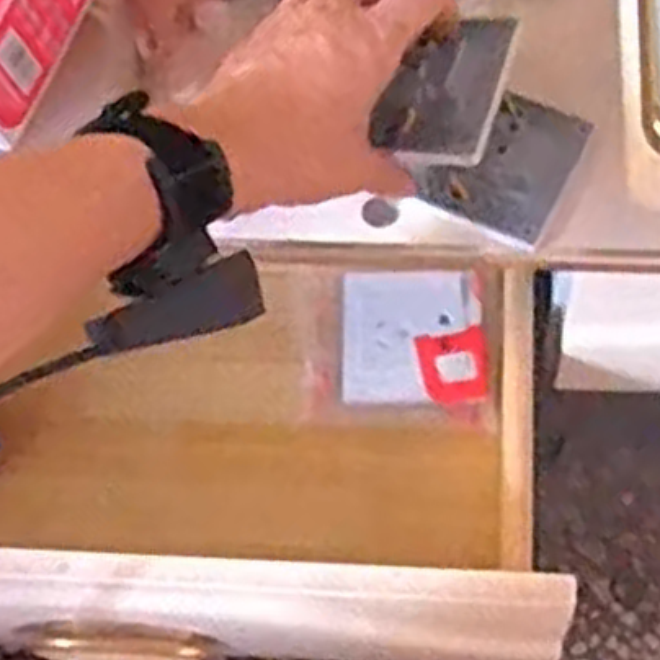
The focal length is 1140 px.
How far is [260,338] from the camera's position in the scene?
0.733 metres

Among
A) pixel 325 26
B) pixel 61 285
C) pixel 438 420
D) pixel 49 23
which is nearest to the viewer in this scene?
pixel 61 285

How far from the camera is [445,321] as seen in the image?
719 millimetres

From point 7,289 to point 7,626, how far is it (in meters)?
0.279

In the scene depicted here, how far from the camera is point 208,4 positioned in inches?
27.11

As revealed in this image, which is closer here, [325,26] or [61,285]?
[61,285]

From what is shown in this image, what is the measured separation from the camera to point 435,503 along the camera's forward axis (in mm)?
694

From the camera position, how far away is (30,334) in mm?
419

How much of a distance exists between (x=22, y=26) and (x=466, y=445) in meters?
0.338

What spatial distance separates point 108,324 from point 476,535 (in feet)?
1.005

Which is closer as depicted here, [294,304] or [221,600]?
[221,600]

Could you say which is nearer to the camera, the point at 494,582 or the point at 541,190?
the point at 494,582

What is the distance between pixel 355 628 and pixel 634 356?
0.246m

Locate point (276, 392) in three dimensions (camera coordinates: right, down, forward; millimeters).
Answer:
(-33, 40, 717)

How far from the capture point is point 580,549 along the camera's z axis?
84.4cm

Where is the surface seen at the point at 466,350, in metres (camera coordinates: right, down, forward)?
(0.084, 0.013, 0.704)

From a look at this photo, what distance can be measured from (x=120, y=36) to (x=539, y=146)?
0.759 ft

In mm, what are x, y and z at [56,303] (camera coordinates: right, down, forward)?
(-99, -9, 425)

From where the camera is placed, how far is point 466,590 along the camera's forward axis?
54.5 centimetres

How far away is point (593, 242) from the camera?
1.976ft

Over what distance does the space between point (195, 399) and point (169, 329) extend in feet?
0.818

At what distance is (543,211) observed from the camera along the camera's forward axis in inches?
23.73

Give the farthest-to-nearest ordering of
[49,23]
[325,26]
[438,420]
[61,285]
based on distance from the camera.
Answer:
[438,420] > [49,23] > [325,26] > [61,285]
